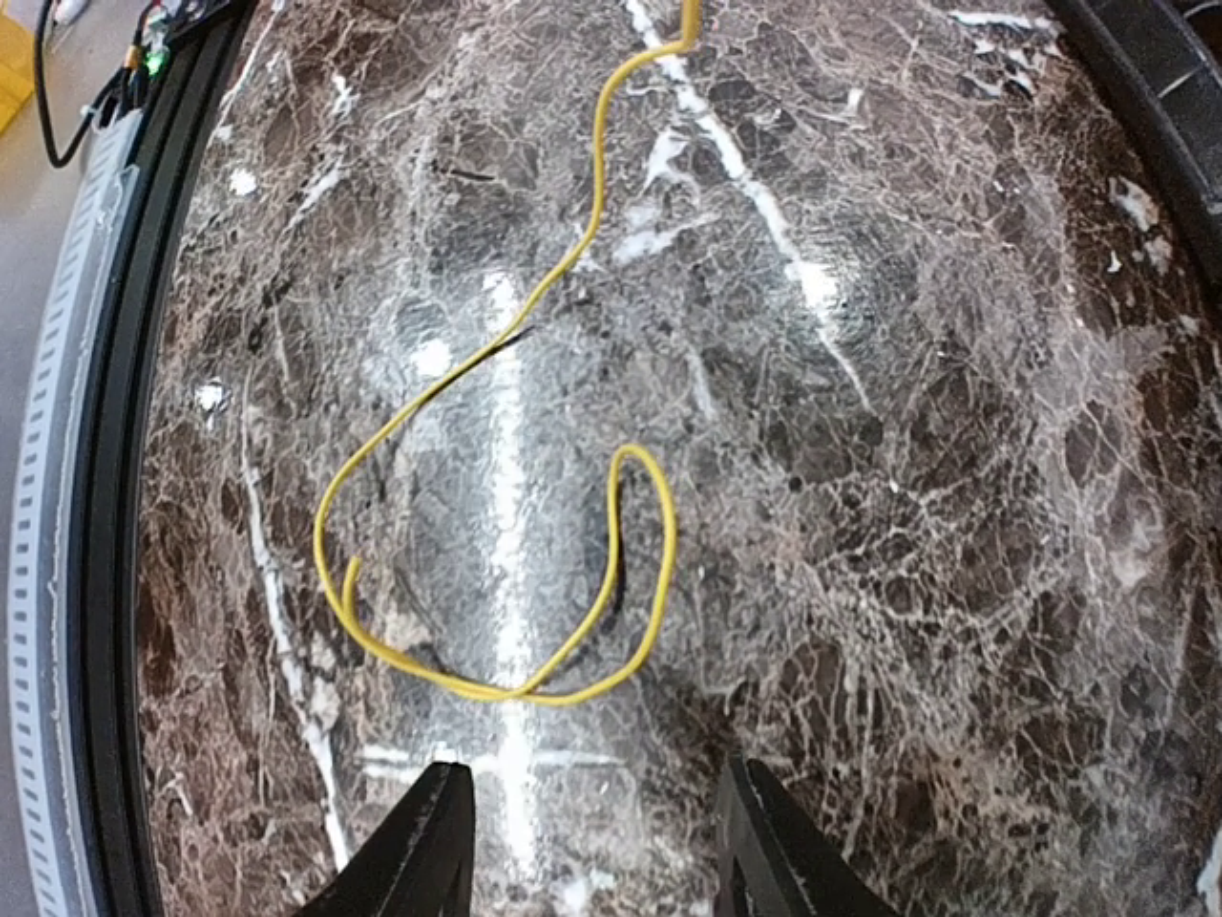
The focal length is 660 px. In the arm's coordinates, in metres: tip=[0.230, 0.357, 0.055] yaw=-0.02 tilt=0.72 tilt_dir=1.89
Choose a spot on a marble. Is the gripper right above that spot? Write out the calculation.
Marble: at (913, 371)
Where the gripper would land: (654, 738)
Offset right in the image ≈ 0.062 m
Offset up in the image ≈ 0.078 m
Image right, in the arm's axes = (cos(yaw), sin(yaw)) = (cos(-0.02), sin(-0.02)) = (1.000, -0.020)
Image up, in the arm's axes = (-sin(yaw), cos(yaw)) = (0.020, 1.000)
Move = offset right × image right + offset up × image up = 0.062 × (1.000, -0.020) + 0.078 × (0.020, 1.000) = (0.064, 0.077) m
Goal = tip + move = (0.230, 0.357) + (0.064, 0.077) = (0.294, 0.434) m
Distance to move = √(0.064² + 0.077²) = 0.100 m
Lined up (within 0.02 m)? 0.100 ≥ 0.02, so no
